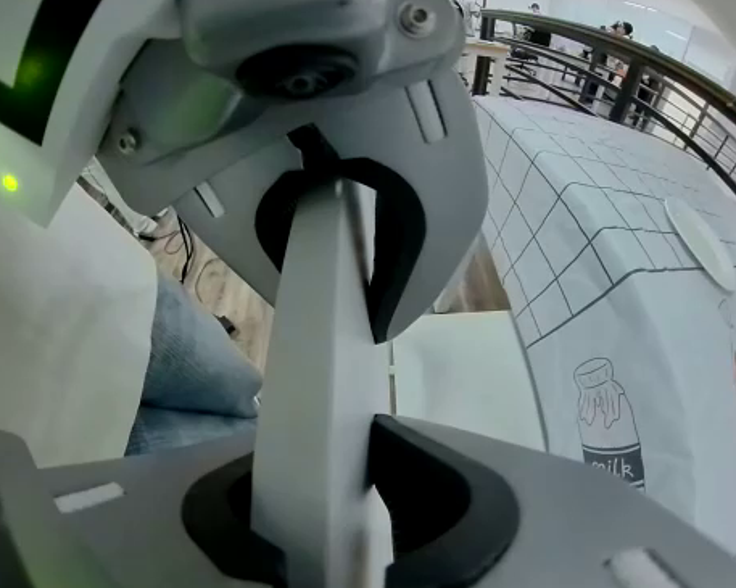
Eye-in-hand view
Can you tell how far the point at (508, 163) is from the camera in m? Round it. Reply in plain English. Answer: About 0.31 m from the camera.
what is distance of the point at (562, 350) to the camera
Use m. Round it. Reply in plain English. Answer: Depth: 0.25 m.
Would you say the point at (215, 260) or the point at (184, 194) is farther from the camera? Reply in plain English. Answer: the point at (215, 260)
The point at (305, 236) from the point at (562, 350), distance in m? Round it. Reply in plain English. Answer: Around 0.32 m.
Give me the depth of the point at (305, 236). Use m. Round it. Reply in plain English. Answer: The camera is 0.07 m from the point at (305, 236).
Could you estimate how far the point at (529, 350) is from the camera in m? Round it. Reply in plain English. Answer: 0.32 m, roughly.
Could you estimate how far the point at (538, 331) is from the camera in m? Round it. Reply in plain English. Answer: Maybe 0.30 m.
